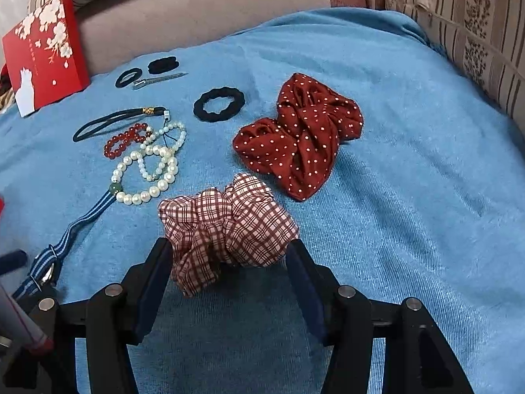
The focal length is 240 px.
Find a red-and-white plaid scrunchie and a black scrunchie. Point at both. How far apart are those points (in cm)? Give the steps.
Red-and-white plaid scrunchie: pixel (240, 225), depth ≈ 12.7 cm
Black scrunchie: pixel (225, 92), depth ≈ 25.7 cm
Offset in the image plane ≈ 12.1 cm
Depth offset = 25.7 - 12.7 = 13.0 cm
Straight-line distance = √(offset in the image plane² + depth offset²) = √(12.1² + 13.0²) = 17.8 cm
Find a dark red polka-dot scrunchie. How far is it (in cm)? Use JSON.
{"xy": [295, 147], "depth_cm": 15.6}
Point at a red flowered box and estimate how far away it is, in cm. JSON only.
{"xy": [46, 65], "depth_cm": 36.7}
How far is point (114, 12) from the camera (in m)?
0.39
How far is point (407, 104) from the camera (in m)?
0.19
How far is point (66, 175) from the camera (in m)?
0.24
